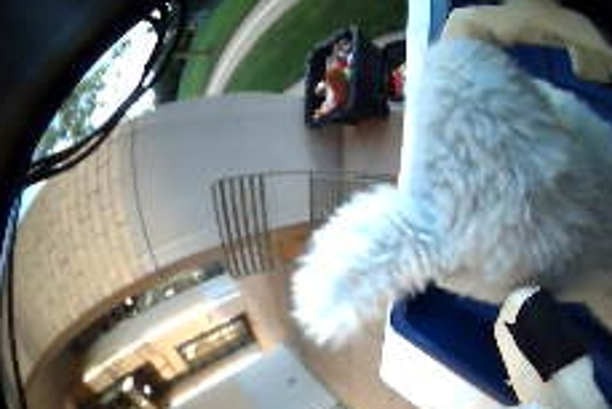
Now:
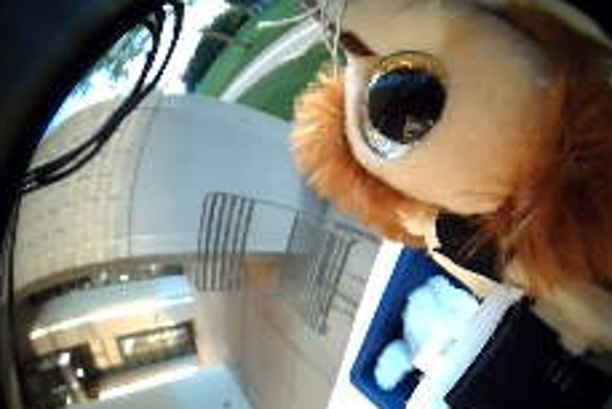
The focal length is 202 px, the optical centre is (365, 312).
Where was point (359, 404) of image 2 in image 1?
[413, 361]
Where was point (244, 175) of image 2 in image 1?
[245, 154]
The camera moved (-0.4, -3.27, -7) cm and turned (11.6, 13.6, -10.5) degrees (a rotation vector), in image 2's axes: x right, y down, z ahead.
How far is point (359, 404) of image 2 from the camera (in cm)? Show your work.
Same point in image 1: (413, 361)
Lens distortion: small
Corrected for the turn = (413, 361) rotated by (-11.6, -13.6, 10.5) degrees = (352, 410)
Disparity in x = 352 − 359 = -7 px, too small to triangulate
Depth ≈ 34.6 cm
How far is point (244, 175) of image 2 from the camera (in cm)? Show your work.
Same point in image 1: (245, 154)
Lens distortion: too large to triangulate
Depth ≈ 81.4 cm
